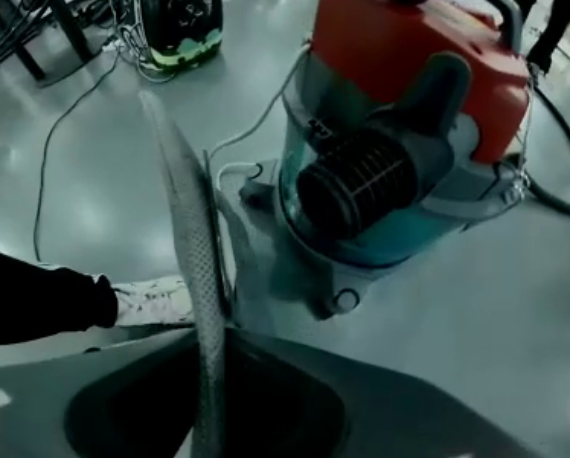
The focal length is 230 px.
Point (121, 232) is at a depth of 46.8 cm.
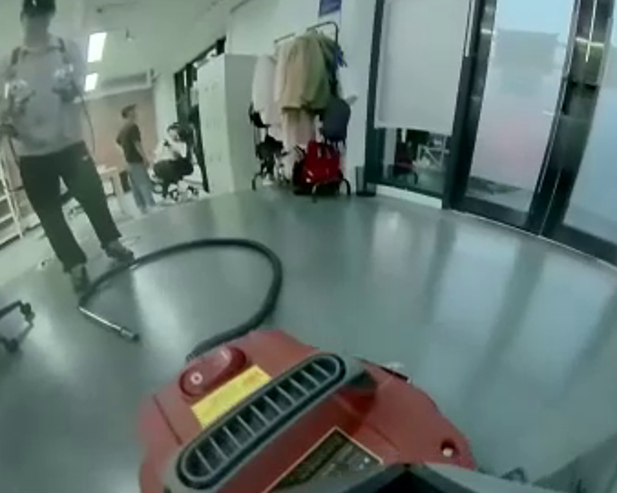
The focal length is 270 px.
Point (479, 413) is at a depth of 47.9 cm.
